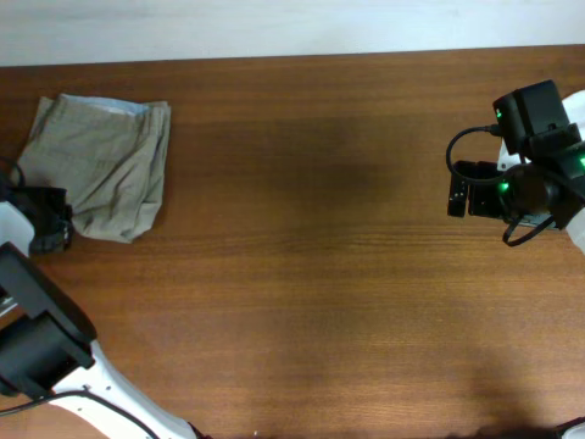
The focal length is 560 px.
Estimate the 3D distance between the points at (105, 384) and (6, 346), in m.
0.10
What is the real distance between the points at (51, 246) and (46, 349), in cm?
40.0
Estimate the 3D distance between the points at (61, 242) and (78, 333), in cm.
39.7
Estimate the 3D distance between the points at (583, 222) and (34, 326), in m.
0.51
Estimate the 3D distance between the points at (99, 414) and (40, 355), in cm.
9.8
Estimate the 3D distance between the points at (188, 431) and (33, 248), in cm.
41.4
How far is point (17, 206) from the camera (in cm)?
70.3
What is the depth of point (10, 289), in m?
0.52
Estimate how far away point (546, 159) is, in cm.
49.5
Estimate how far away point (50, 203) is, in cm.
87.0
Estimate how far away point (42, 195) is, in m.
0.87
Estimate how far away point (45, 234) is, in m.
0.83
